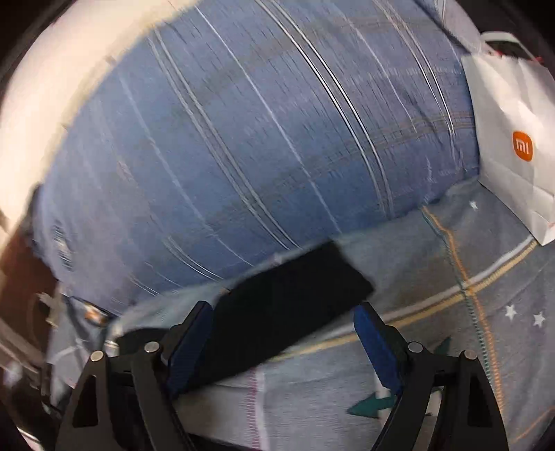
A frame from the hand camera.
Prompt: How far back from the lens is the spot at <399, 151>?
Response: About 197 millimeters.

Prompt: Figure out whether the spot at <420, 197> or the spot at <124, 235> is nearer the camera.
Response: The spot at <420, 197>.

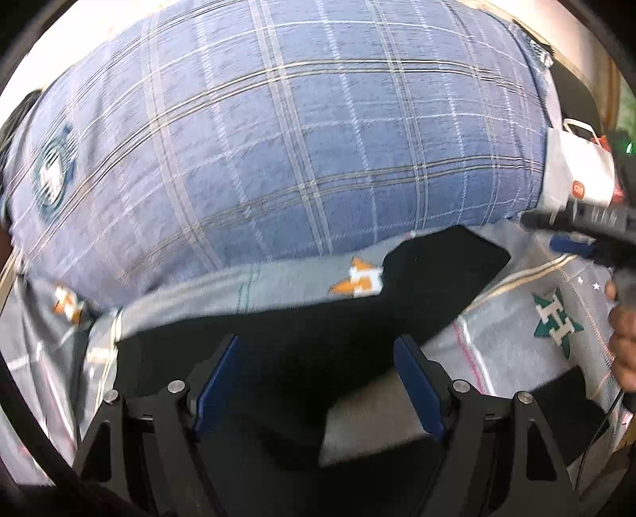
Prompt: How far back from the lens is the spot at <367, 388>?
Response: About 189 millimeters.

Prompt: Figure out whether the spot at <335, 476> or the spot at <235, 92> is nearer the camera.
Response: The spot at <335, 476>.

